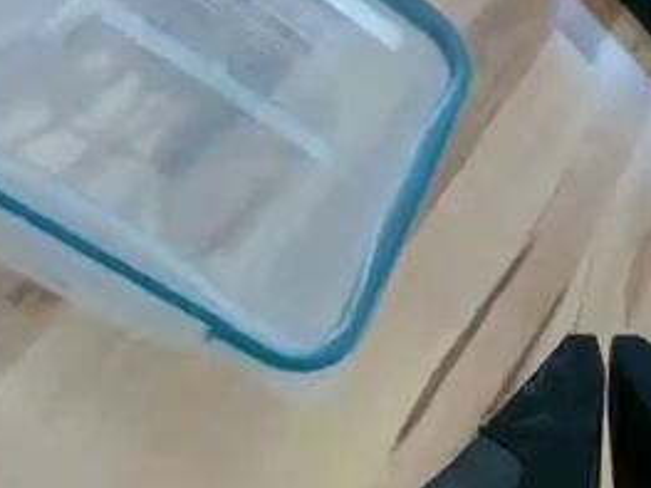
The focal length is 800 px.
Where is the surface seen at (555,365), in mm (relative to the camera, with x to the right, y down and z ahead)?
(27, 14, 90)

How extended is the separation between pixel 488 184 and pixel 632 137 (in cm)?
14.1

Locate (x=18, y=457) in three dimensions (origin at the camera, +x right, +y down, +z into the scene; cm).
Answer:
(-9.8, 7.0, 29.2)

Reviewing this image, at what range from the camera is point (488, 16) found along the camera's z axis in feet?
1.568

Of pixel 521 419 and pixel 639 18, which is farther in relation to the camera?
pixel 639 18

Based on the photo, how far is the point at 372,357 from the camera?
0.361m

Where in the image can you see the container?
(139,75)

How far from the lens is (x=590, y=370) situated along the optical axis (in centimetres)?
8.7

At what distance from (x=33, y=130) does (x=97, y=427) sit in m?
0.116

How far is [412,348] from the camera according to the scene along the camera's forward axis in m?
0.371

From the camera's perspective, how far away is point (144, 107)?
35.8 centimetres

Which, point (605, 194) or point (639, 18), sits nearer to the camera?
point (605, 194)

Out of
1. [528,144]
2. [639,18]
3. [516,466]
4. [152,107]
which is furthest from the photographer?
[639,18]

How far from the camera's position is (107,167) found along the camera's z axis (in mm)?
343

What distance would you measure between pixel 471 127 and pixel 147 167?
0.178 metres

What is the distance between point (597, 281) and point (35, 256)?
28.4 cm

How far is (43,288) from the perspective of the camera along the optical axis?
12.36 inches

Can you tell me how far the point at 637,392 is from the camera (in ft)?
0.263
